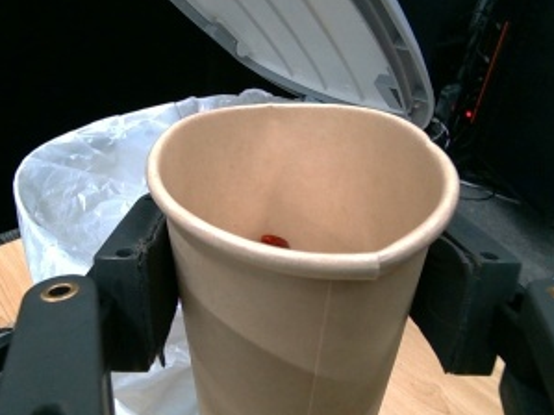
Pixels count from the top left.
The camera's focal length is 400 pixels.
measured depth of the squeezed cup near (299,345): 2.8 inches.
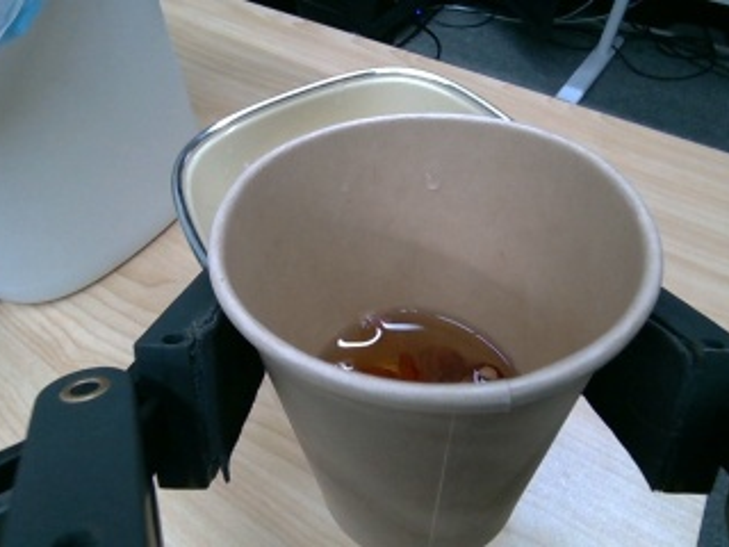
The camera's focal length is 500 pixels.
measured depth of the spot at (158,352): 2.7 inches.
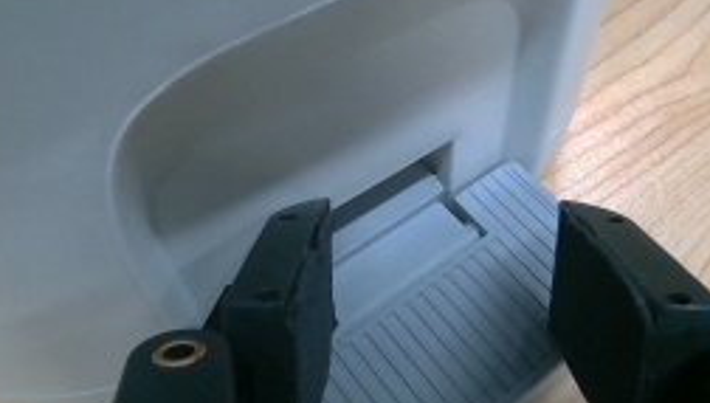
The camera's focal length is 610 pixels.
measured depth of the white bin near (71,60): 2.2 inches.
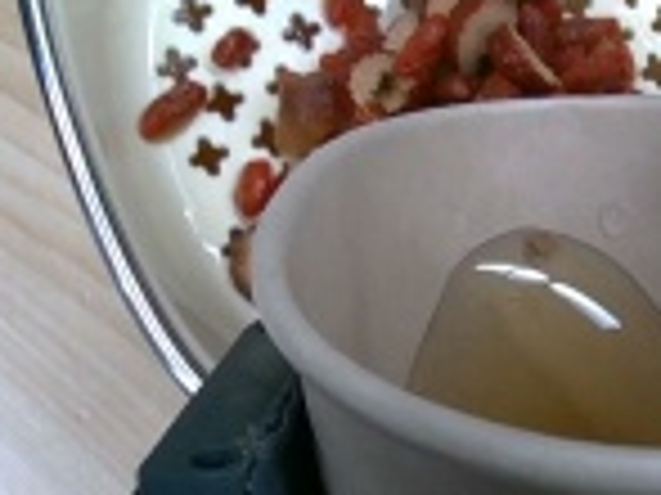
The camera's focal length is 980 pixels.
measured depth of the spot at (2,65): 12.1 inches.
